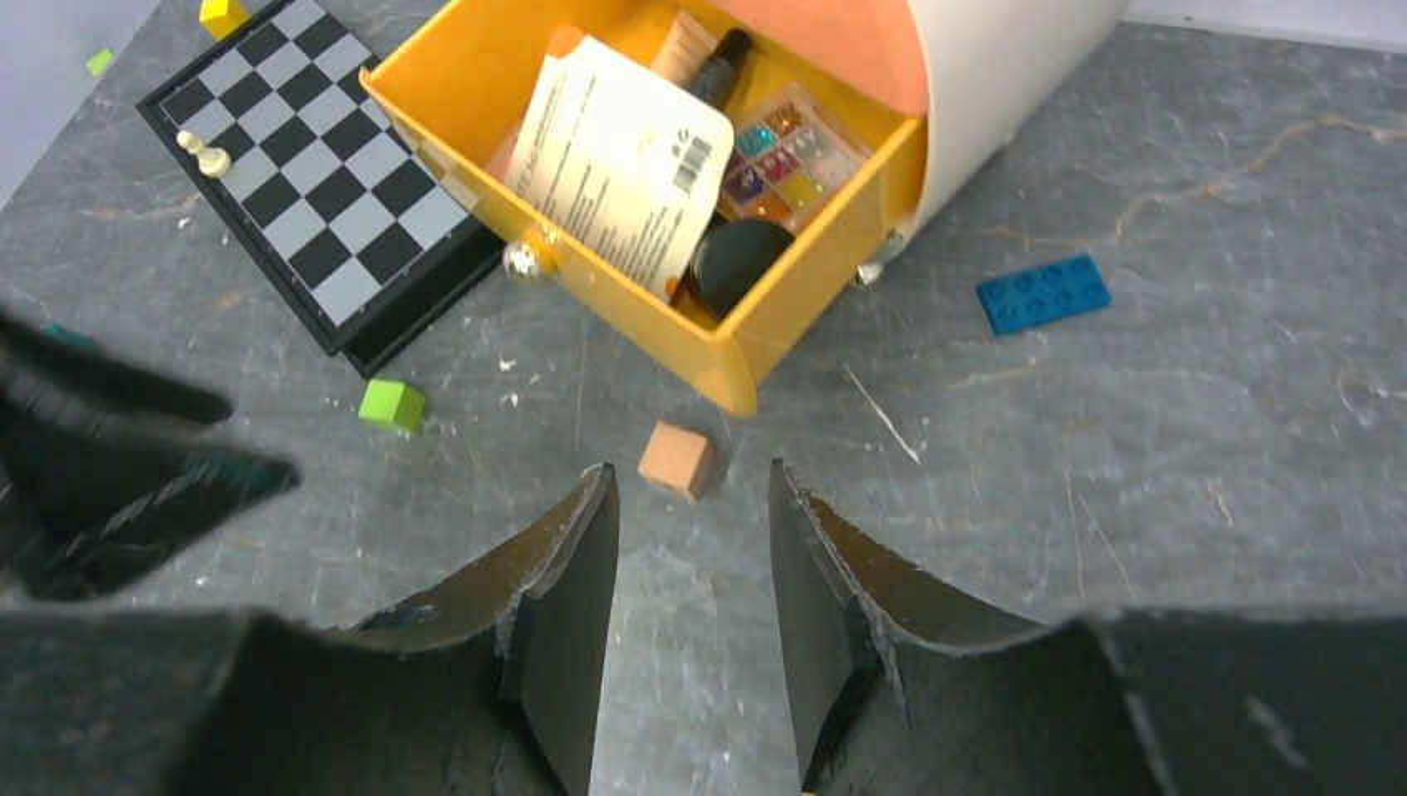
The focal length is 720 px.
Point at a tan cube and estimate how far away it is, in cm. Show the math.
Position in the image: (679, 460)
Opposite edges: (645, 446), (708, 472)
Apparent size = √((708 - 645)² + (472 - 446)²) = 68 px
Actual size ≈ 3.7 cm
Depth = focal length · actual size / apparent size = 720 · 3.7 / 68 = 39.2 cm
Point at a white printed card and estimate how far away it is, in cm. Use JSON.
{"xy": [623, 158], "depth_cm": 31.3}
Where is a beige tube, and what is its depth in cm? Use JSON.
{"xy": [684, 47], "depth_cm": 36.9}
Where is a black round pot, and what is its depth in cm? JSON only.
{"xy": [739, 266], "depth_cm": 28.4}
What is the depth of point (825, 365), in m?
0.416
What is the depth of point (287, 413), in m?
0.469
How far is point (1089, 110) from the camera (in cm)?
44.8
